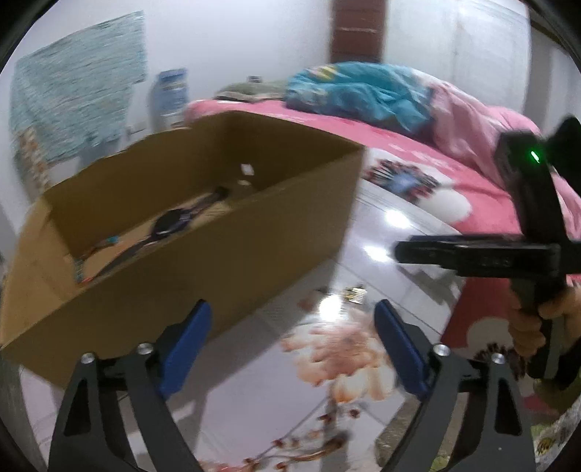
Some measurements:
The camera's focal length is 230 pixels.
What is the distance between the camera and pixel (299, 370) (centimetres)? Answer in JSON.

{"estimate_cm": 14.8}

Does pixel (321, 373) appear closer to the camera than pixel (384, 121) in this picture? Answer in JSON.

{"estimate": true}

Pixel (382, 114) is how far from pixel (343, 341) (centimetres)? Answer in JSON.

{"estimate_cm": 60.3}

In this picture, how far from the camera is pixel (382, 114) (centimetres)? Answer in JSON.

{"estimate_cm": 53.2}

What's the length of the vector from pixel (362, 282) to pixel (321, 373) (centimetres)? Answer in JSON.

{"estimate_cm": 9.8}

